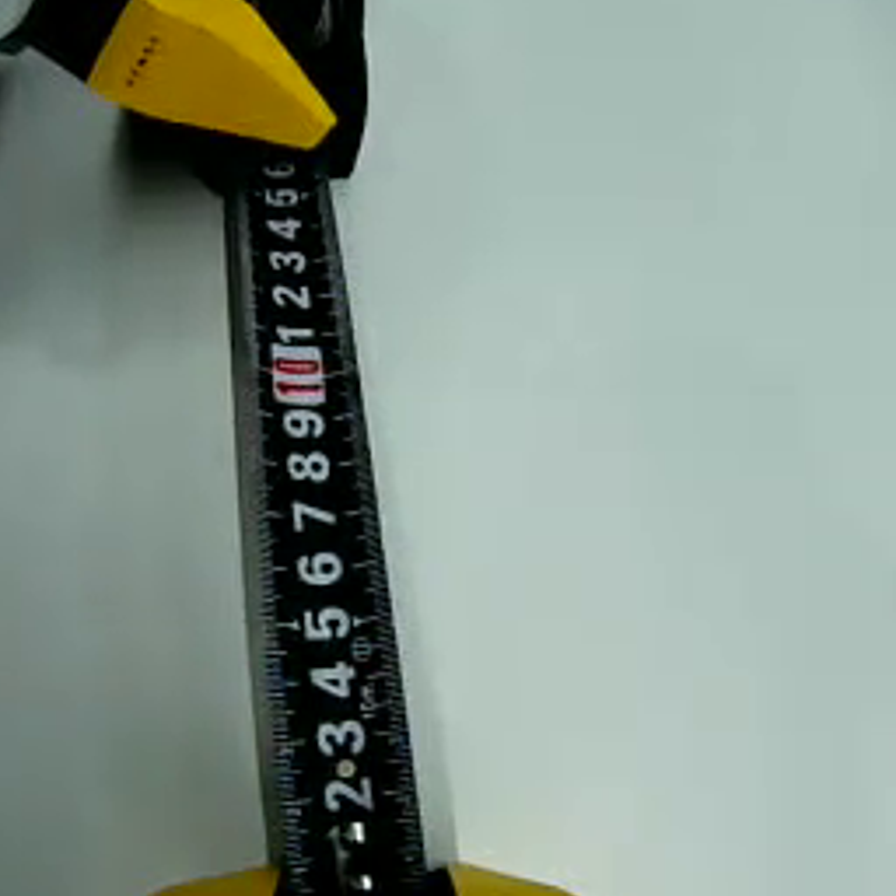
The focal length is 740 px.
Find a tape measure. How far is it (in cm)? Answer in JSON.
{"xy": [323, 617], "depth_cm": 12.0}
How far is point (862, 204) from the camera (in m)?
0.178
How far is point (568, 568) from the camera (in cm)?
14.3
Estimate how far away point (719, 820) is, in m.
0.126
